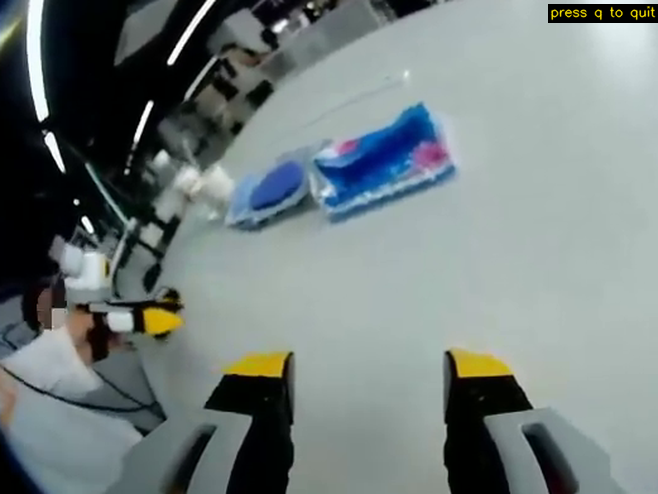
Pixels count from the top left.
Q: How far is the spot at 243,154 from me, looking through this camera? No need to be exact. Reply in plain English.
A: I'd say 67 centimeters.
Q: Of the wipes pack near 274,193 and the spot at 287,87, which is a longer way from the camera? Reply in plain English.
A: The spot at 287,87 is the farther one.
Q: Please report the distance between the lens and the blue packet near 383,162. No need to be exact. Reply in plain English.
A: Depth: 23 centimeters.
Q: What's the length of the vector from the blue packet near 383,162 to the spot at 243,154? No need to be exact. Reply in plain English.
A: Somewhere around 55 centimeters.
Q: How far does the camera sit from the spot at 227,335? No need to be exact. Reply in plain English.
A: I'd say 28 centimeters.
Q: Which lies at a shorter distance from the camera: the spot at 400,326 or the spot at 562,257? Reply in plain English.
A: The spot at 562,257 is nearer the lens.
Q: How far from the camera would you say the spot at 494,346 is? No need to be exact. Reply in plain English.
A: It's about 11 centimeters away.
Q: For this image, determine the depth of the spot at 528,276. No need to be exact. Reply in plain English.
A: It's 12 centimeters away.
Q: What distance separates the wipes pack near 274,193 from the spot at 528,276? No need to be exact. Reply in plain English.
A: Straight line: 31 centimeters.
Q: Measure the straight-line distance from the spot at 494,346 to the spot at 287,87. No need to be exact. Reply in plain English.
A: Around 105 centimeters.
